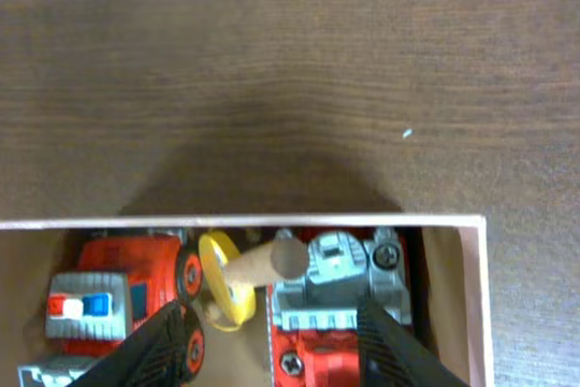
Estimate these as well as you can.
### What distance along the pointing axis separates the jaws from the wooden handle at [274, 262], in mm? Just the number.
27

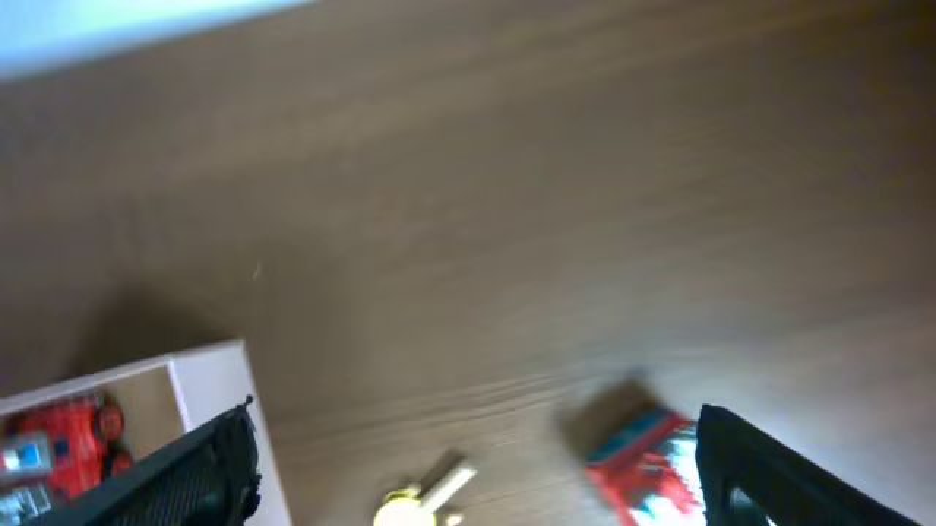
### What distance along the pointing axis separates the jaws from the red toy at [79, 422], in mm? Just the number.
218

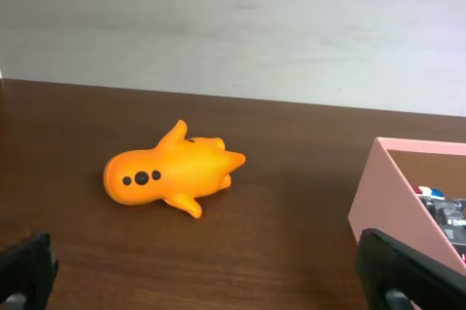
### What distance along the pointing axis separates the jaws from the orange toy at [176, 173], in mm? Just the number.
202

